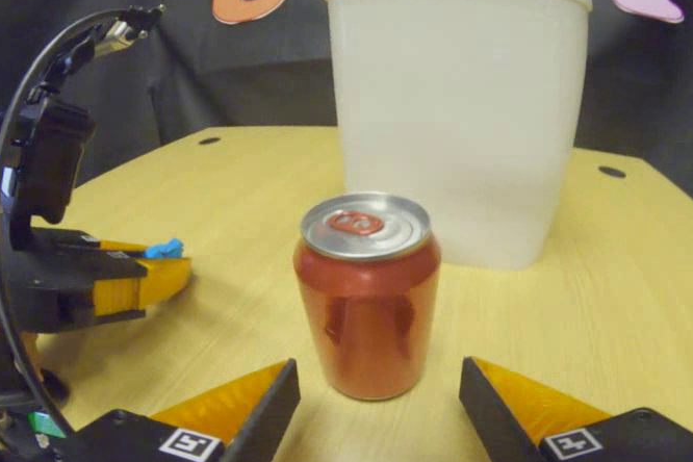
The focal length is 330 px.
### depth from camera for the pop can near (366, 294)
That's 4.8 in.

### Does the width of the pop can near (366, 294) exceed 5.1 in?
no

